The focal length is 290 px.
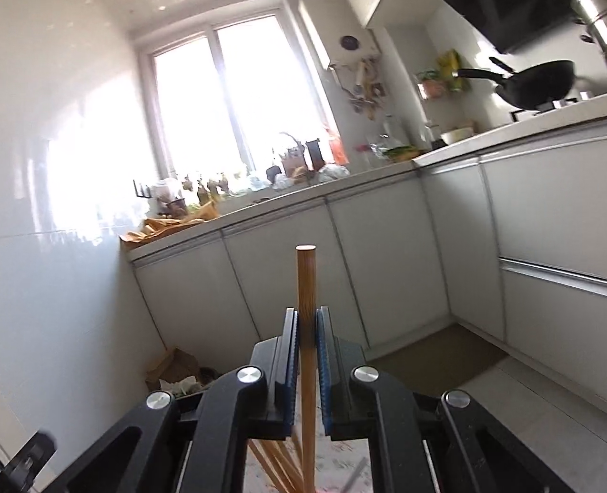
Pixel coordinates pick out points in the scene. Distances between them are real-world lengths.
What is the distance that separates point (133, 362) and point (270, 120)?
147.2cm

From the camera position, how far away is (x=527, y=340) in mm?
675

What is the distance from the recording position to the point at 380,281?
111.2 centimetres

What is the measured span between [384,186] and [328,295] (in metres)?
0.465

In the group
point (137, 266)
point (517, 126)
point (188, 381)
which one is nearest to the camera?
point (517, 126)

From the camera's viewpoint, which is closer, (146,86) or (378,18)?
(378,18)

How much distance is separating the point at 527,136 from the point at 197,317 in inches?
46.95

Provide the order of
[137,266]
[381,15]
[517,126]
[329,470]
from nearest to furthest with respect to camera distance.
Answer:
1. [329,470]
2. [517,126]
3. [137,266]
4. [381,15]

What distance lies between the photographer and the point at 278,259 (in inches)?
41.73

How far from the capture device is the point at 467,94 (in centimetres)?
120.0

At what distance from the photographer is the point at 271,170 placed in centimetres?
158.8

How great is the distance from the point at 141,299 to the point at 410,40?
1833mm

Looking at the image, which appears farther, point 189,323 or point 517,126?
point 189,323

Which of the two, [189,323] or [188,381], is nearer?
[188,381]

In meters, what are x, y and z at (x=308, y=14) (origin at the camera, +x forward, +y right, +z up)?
(1.325, 0.021, 1.363)

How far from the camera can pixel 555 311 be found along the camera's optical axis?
54.0 cm

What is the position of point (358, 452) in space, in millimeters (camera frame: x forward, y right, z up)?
(397, 91, -345)

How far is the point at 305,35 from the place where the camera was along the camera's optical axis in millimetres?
1483

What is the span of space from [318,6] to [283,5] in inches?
16.46

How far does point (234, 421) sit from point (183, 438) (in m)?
0.020

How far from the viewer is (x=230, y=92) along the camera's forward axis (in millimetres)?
1617

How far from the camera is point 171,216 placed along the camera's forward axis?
4.962 ft

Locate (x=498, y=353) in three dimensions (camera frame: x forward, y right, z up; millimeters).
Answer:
(869, 726, -403)
